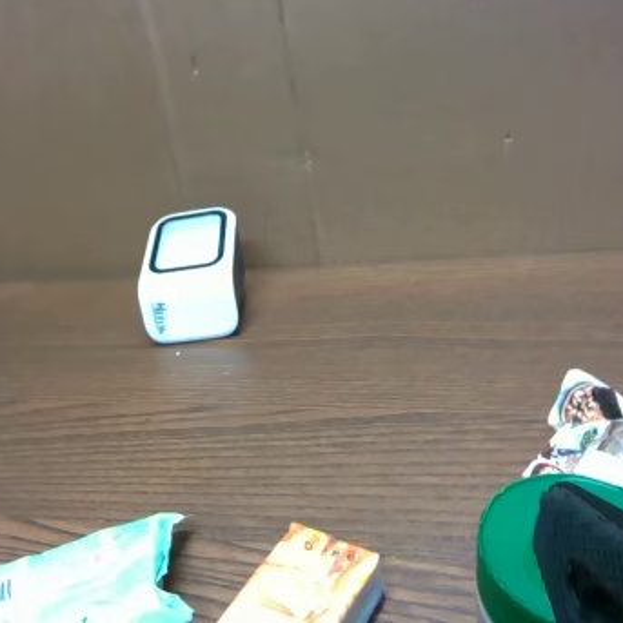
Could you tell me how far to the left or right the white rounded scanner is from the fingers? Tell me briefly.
Close to 6.1 centimeters left.
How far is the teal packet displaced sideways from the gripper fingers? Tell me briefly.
Should be 8.4 centimeters left.
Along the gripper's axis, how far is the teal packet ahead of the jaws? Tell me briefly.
The teal packet is 13.6 centimeters ahead.
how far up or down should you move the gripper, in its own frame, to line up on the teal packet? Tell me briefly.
Roughly 18.2 centimeters down.
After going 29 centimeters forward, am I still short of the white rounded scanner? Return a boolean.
true
